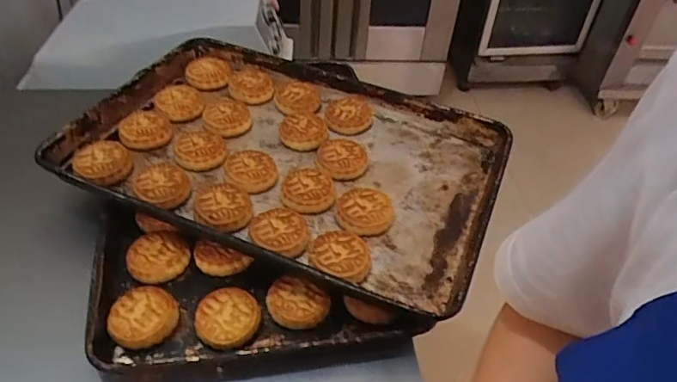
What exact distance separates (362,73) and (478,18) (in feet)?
1.835

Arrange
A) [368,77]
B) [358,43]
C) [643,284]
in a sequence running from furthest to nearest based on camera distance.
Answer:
[368,77], [358,43], [643,284]

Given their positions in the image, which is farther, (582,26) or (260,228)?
(582,26)

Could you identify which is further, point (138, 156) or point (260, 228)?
point (138, 156)

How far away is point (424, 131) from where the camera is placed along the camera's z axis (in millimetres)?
854

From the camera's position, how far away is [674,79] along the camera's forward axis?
234mm

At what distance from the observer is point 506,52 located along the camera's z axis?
2211 millimetres

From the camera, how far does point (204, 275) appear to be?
678mm

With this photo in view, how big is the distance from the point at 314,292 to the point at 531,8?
2.089 metres

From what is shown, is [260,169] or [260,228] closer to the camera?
[260,228]

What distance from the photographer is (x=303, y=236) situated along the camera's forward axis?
666 mm

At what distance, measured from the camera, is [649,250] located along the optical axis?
21.7cm

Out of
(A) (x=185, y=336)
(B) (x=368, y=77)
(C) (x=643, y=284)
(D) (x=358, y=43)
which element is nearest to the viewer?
(C) (x=643, y=284)

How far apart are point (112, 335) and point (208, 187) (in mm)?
225

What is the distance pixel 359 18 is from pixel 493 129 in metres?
1.186

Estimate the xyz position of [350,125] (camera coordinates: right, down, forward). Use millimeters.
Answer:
(20, -106, 835)

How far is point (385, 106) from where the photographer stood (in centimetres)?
87.1

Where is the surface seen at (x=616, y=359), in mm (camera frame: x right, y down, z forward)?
(113, 68, 210)

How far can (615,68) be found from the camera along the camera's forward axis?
205.3cm

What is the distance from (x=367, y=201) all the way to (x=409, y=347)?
0.198m

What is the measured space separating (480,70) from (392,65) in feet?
1.299

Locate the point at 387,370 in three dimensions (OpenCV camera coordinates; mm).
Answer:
(58, 209, 605)

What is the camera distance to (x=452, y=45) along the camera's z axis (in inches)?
85.21
